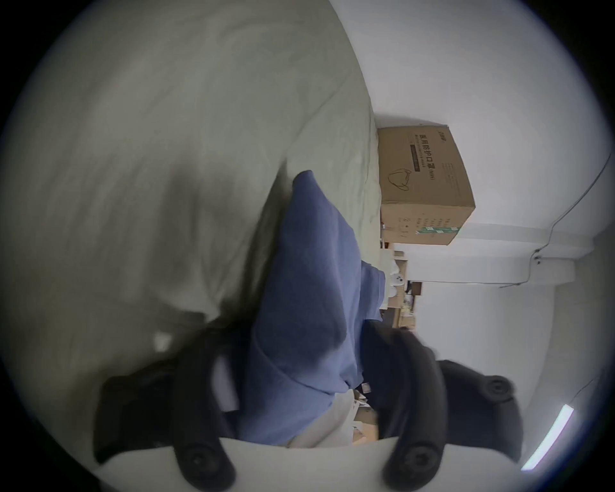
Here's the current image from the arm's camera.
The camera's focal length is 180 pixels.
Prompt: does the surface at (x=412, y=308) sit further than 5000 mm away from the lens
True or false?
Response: False

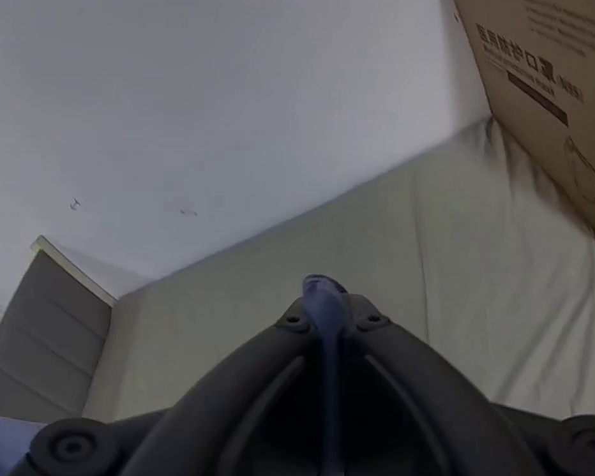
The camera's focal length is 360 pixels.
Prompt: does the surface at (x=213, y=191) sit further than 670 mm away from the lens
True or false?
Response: True

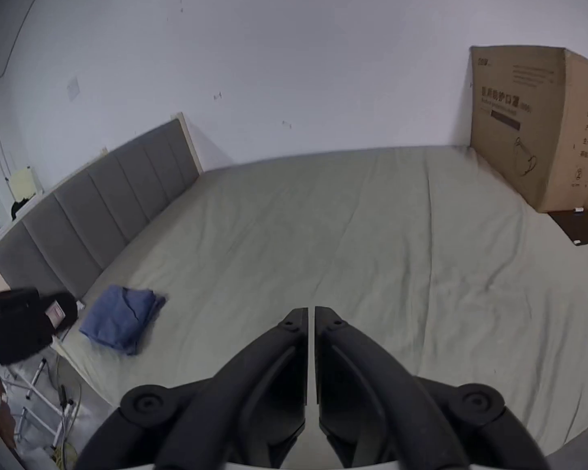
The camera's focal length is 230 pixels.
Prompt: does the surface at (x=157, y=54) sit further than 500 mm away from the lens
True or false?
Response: True

